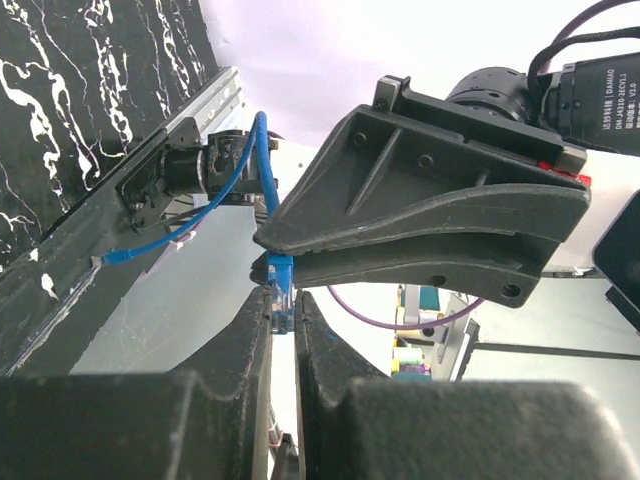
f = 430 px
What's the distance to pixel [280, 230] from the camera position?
15.3 centimetres
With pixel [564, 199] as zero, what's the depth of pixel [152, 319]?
37.6 centimetres
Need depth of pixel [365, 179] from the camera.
17.8 centimetres
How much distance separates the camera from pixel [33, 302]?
36.3 centimetres
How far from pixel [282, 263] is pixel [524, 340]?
332.0 centimetres
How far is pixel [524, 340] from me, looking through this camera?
307.1 centimetres
